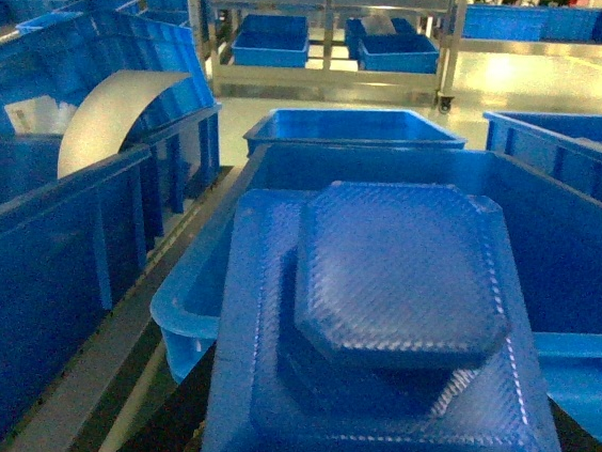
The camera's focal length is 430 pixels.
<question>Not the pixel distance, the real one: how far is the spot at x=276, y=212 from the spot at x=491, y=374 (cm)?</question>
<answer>4.0 cm</answer>
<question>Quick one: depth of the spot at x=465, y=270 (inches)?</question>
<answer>2.4 in</answer>
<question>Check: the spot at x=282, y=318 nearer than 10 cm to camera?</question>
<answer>Yes</answer>
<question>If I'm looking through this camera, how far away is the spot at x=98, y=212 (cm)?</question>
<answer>43.1 cm</answer>
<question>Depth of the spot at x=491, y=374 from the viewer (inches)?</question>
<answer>2.4 in</answer>
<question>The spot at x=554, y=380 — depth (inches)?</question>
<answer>7.0 in</answer>
